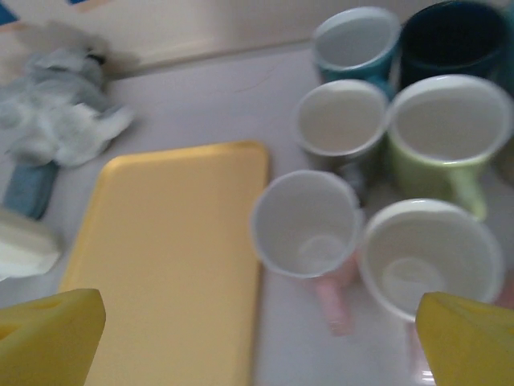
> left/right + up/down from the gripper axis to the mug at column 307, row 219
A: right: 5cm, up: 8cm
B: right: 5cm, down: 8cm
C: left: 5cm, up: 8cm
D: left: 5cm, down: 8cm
B
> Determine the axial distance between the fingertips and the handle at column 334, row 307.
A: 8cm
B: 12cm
A
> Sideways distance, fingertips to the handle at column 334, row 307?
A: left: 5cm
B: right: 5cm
B
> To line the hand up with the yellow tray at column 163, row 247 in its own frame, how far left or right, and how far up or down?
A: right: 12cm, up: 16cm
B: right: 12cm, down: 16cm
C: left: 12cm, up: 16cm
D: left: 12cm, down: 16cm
D
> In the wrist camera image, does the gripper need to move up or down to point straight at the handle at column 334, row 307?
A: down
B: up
A
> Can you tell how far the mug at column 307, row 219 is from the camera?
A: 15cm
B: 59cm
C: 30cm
C
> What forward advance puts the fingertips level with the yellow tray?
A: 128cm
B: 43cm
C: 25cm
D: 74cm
C
